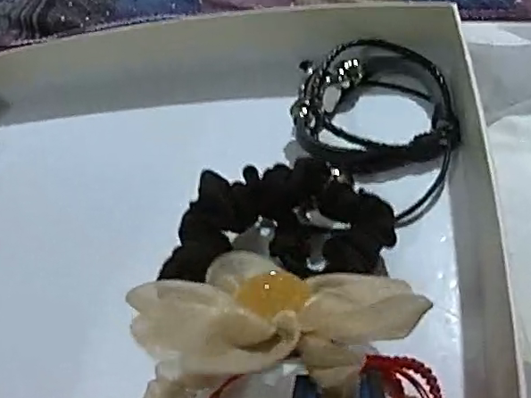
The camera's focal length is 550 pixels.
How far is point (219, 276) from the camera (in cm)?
13.6
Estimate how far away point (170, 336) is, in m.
0.118
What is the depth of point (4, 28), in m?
0.899
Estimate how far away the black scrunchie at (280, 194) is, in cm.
17.1
